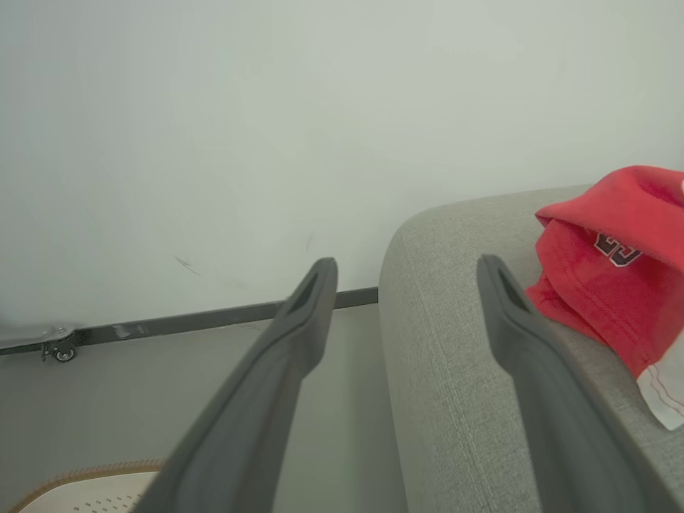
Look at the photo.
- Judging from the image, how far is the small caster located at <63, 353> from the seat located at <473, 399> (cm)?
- approx 97.4 centimetres
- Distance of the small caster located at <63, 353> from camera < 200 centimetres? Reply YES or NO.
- YES
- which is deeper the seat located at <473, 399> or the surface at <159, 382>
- The surface at <159, 382> lies farther out.
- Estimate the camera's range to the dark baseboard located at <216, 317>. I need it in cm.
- It's about 88.9 centimetres away.
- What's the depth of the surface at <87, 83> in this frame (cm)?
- That's 65.1 centimetres.
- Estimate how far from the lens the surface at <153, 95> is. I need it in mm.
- 658 millimetres or so.
